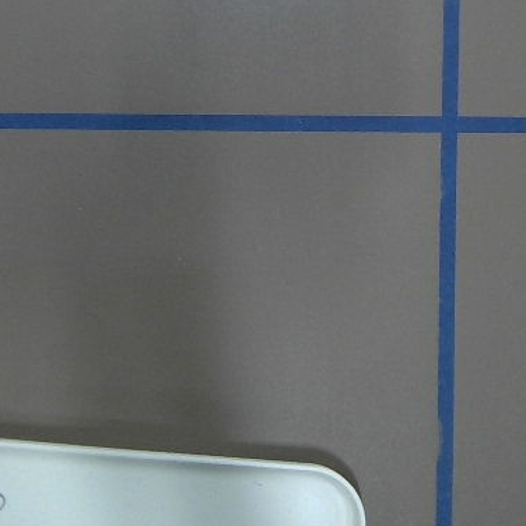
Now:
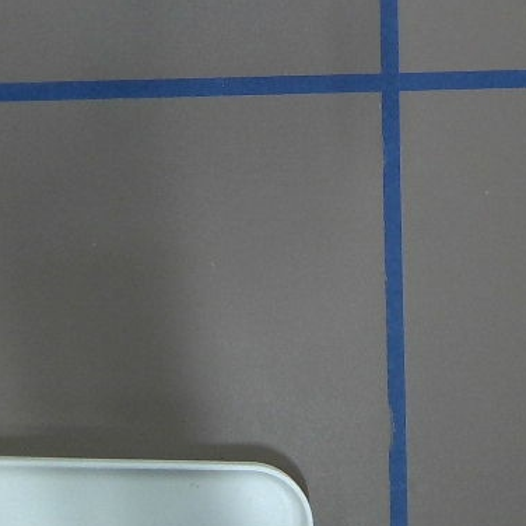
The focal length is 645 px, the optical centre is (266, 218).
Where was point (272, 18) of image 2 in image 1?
[343, 64]
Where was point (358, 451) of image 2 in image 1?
[408, 459]
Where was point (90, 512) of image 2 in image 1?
[160, 503]
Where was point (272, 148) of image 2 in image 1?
[339, 179]
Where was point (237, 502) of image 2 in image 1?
[295, 501]
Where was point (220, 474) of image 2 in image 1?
[281, 473]
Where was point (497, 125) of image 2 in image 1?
out of view
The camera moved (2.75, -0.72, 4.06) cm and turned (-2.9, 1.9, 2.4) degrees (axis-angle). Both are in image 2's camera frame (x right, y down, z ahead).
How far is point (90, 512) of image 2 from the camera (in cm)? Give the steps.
In image 1: (160, 503)
Lens distortion: small
With the camera's turn undone = (160, 503) rotated by (2.9, -1.9, -2.4) degrees = (152, 471)
Parallax in x = 152 - 90 = 62 px
Pixels from centre = 152 - 266 = -114 px
Depth = (focal length · move right - pixels from centre · move ahead) / parallax = (645 · 2.75 - (-114) · 4.06) / 62 = (1773.75 - (-462.84)) / 62 = 2236.59 / 62 = 36.1 cm
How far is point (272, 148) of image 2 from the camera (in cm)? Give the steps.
In image 1: (339, 179)
Lens distortion: small
With the camera's turn undone = (339, 179) rotated by (2.9, -1.9, -2.4) degrees = (315, 144)
Parallax in x = 315 - 272 = 43 px
Pixels from centre = 315 - 266 = 49 px
Depth = (focal length · move right - pixels from centre · move ahead) / parallax = (645 · 2.75 - 49 · 4.06) / 43 = (1773.75 - 198.94) / 43 = 1574.81 / 43 = 36.6 cm
